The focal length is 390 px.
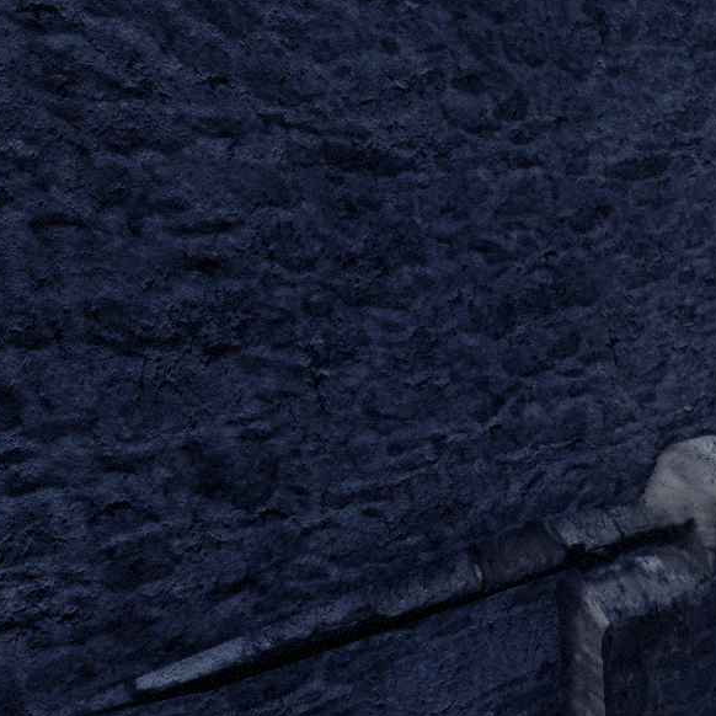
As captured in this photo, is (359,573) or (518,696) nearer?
(359,573)

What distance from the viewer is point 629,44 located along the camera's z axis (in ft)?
7.81

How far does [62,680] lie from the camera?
1.57 meters

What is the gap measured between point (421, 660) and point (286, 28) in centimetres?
324

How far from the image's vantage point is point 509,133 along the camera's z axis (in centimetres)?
221

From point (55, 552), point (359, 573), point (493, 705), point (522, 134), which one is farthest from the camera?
point (493, 705)

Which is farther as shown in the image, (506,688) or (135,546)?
(506,688)

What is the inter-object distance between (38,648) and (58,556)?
14.8 inches

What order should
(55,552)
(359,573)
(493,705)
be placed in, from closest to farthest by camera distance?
(55,552) → (359,573) → (493,705)

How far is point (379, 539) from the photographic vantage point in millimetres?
2032

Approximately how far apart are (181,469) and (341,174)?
5.02 ft

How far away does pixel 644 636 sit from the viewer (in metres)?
2.26

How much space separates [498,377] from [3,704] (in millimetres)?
2611

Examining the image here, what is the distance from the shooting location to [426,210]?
206cm

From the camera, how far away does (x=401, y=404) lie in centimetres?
204

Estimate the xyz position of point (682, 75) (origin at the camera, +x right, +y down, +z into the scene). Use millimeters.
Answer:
(2020, -1755, 2479)

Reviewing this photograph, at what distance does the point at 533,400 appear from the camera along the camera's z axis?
2.34 metres

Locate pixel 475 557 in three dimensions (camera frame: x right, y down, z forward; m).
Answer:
(0.66, 1.13, 2.19)

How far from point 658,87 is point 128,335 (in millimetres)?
3297

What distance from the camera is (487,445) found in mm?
2236

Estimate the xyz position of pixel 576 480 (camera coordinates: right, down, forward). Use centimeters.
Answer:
(137, 77, 244)

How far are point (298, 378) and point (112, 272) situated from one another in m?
0.87
